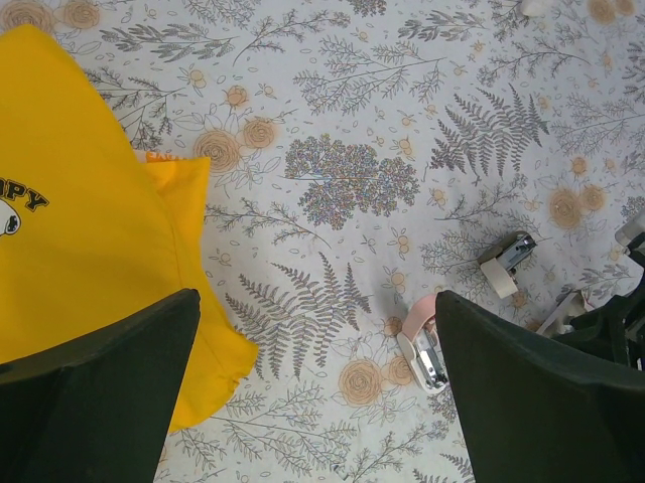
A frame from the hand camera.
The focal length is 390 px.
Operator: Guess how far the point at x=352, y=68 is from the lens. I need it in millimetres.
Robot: 382 millimetres
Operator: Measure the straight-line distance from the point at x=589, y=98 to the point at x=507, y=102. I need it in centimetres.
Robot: 11.4 centimetres
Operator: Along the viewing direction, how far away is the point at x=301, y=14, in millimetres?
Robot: 377 millimetres
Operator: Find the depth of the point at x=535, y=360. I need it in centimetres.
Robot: 8.1 centimetres
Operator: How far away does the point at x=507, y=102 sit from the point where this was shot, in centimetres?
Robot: 42.1 centimetres
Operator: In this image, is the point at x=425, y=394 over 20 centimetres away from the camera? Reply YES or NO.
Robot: YES
